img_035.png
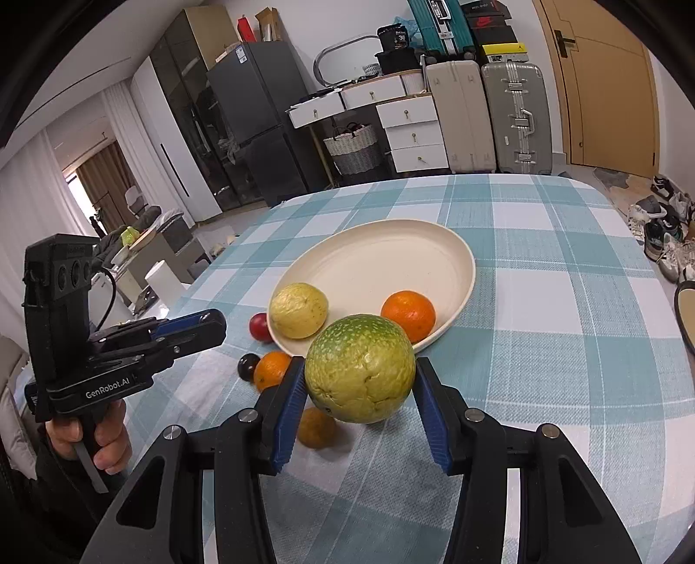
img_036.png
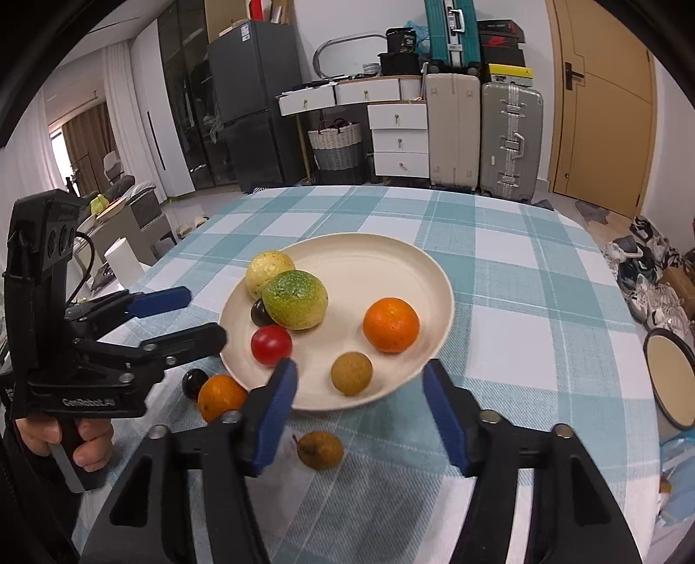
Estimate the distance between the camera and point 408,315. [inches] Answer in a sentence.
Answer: Point 408,315 lies at roughly 7.1 inches from the camera.
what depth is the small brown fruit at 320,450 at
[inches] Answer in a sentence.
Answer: The distance from the camera to the small brown fruit at 320,450 comes out to 5.1 inches.
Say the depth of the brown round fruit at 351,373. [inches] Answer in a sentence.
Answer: The brown round fruit at 351,373 is at a depth of 6.3 inches.
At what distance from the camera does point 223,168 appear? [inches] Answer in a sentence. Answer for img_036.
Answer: The distance from the camera to point 223,168 comes out to 79.2 inches.
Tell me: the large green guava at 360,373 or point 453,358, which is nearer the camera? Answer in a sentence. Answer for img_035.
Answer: Comparing the large green guava at 360,373 and point 453,358, the smaller distance from the camera belongs to the large green guava at 360,373.
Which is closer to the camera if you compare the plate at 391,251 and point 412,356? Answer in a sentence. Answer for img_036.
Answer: Looking at the plate at 391,251 and point 412,356, the camera sits closer to point 412,356.
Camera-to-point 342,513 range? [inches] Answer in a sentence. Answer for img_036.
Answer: Along the camera's viewing axis, point 342,513 is 4.6 inches out.
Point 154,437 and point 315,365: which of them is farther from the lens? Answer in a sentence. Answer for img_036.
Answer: Of point 154,437 and point 315,365, the camera is farther from point 315,365.
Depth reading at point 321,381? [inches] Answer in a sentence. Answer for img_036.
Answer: Looking through the camera, point 321,381 is about 7.2 inches away.
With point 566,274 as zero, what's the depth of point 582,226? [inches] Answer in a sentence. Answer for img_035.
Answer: The distance from the camera to point 582,226 exceeds that to point 566,274 by 1.4 inches.
